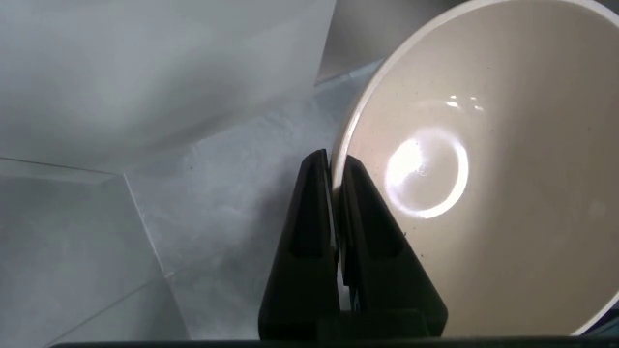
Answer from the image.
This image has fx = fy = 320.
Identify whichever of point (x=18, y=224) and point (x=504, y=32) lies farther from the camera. point (x=18, y=224)
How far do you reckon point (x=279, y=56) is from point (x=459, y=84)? approximately 0.245 metres
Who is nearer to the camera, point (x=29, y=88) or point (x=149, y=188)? point (x=29, y=88)
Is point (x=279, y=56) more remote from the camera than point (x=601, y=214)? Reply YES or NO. YES
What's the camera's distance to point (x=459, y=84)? approximately 0.155 metres
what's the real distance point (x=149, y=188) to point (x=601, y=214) approximately 0.695 metres
